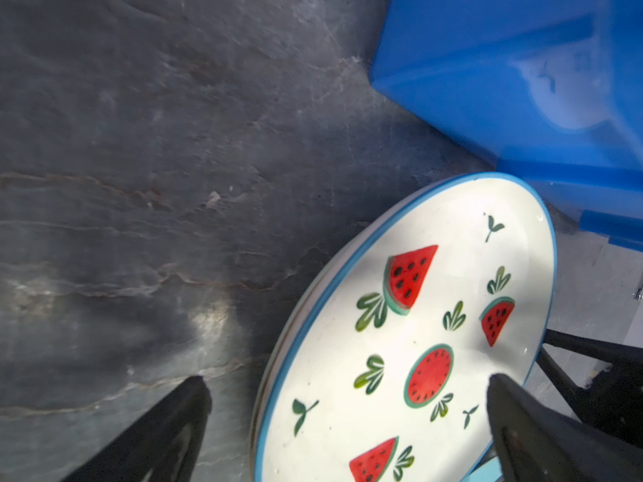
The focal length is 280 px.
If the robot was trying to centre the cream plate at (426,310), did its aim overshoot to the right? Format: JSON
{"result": "no"}

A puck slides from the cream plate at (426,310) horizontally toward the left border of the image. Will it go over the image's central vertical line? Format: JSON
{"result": "yes"}

